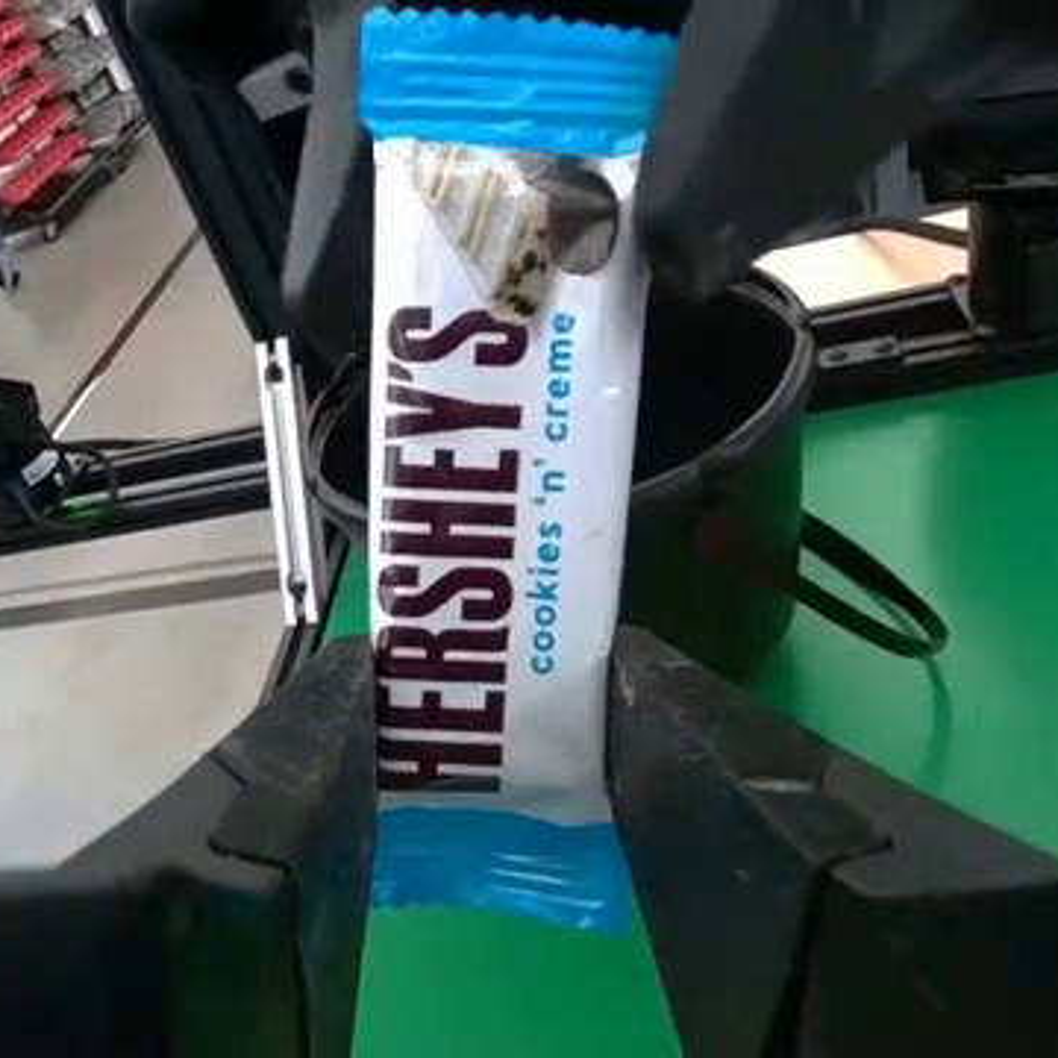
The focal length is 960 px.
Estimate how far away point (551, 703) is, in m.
0.10
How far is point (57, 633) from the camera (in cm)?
207.1
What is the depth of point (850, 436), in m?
0.45
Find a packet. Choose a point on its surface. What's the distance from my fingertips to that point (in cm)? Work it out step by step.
Where the fingertips would meet: at (484, 688), depth ≈ 10.9 cm
Packet: at (509, 101), depth ≈ 8.8 cm
Ahead = object depth - fingertip depth = 8.8 - 10.9 = -2.1 cm
Right of the fingertips ≈ 0.0 cm
Down from the fingertips ≈ -5.8 cm
Total distance = √(ahead² + right² + down²) = √((-2.1)² + 0.0² + (-5.8)²) = 6.2 cm
